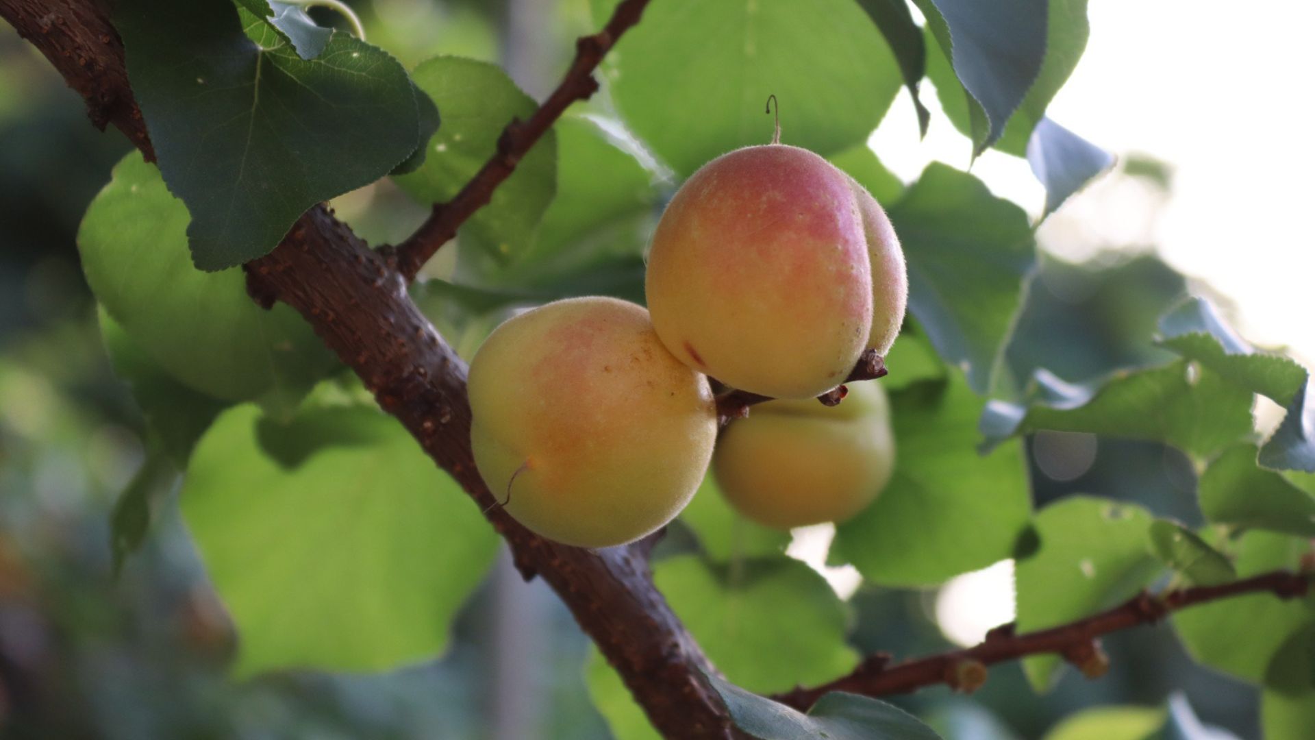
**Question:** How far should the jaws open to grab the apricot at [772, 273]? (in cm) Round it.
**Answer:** approximately 4 cm

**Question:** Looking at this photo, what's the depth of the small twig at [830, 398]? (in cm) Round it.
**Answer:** approximately 24 cm

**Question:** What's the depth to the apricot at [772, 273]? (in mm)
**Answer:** approximately 224 mm

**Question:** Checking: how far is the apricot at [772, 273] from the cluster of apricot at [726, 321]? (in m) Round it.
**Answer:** approximately 0.01 m

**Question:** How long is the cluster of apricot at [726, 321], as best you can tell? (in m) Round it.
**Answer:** approximately 0.08 m

